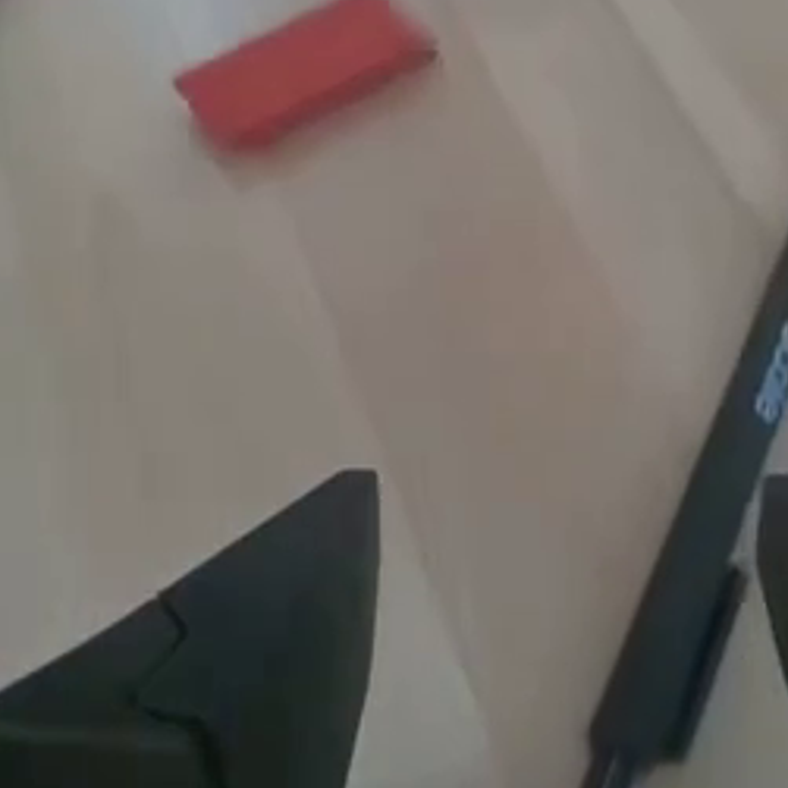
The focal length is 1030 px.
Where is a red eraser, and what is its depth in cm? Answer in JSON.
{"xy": [290, 76], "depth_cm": 19.8}
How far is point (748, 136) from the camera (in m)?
0.200
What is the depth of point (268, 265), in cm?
18.3
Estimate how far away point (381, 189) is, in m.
0.192
